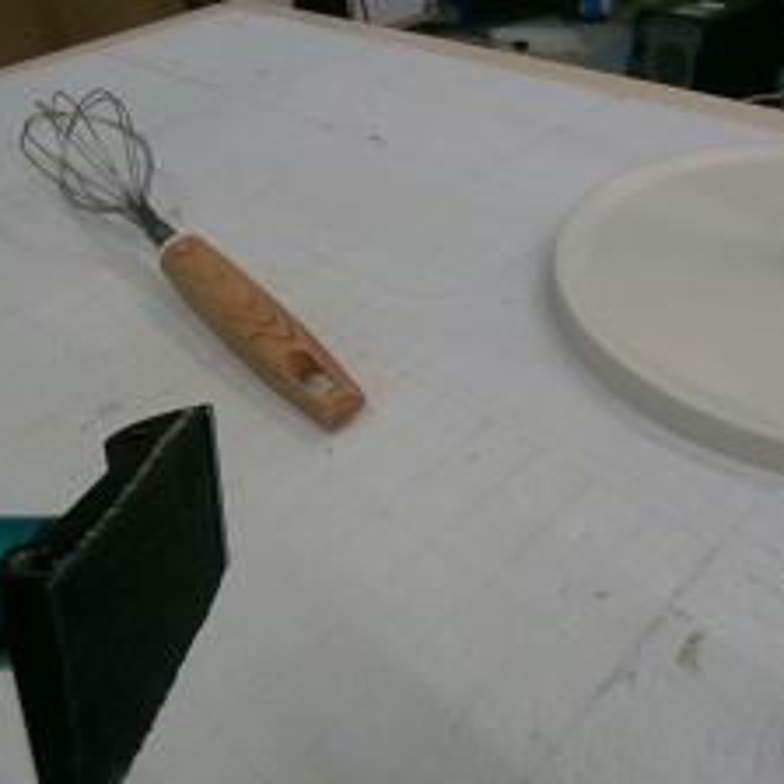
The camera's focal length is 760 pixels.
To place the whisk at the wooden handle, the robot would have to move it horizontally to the right in the image.
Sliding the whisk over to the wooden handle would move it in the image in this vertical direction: down.
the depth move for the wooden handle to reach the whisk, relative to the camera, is farther
